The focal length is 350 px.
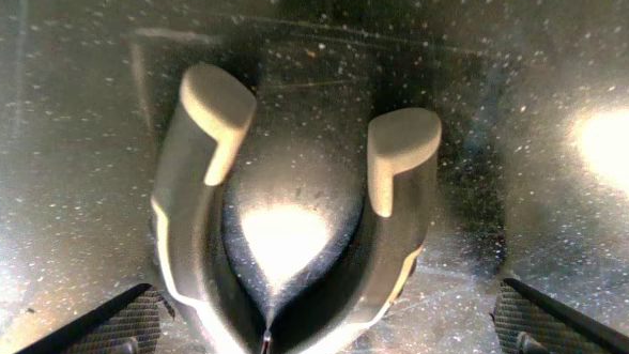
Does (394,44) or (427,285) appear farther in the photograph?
(427,285)

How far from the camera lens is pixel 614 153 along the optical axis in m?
0.08

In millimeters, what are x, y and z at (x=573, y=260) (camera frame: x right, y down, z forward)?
(74, 24, 97)

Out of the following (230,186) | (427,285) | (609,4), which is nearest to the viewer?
(609,4)

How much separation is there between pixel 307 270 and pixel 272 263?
10 mm

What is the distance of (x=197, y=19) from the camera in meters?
0.06

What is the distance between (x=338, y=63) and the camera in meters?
0.07

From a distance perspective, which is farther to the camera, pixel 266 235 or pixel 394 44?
pixel 266 235

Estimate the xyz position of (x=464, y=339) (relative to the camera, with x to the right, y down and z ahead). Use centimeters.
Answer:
(5.3, 5.8, 12.1)

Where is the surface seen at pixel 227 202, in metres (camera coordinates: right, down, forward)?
(-0.021, 0.006, 0.086)

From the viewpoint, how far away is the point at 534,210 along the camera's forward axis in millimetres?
87

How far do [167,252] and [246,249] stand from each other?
24 mm

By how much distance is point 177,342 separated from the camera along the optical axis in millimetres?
122

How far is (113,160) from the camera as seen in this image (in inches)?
3.10

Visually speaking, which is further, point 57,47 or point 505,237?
point 505,237

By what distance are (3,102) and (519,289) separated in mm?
124

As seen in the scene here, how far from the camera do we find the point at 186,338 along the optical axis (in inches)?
4.74

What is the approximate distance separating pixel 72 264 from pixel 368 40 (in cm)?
10.1

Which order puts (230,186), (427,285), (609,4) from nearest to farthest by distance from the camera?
(609,4) → (230,186) → (427,285)

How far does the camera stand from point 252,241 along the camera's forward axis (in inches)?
3.68

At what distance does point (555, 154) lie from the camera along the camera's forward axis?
7.7cm

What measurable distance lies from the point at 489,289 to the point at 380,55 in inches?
3.21

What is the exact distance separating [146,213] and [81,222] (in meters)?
0.02
